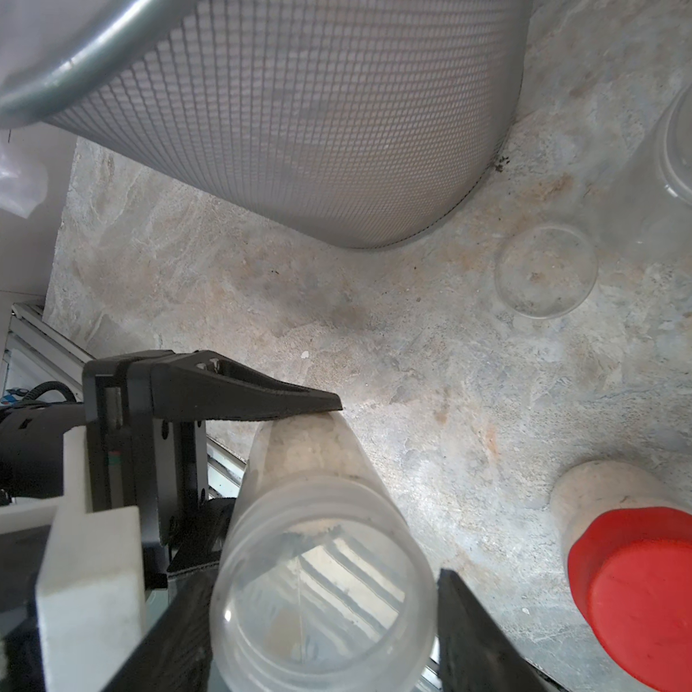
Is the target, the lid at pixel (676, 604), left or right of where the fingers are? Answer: Confirmed: right.
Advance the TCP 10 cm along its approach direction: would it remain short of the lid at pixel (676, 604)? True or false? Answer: False
